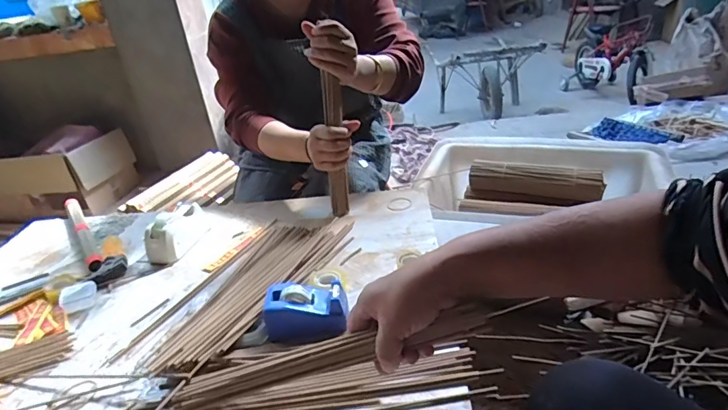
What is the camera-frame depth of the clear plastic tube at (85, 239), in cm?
84.2
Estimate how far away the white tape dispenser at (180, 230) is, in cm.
77.7
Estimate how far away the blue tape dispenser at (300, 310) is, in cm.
56.6
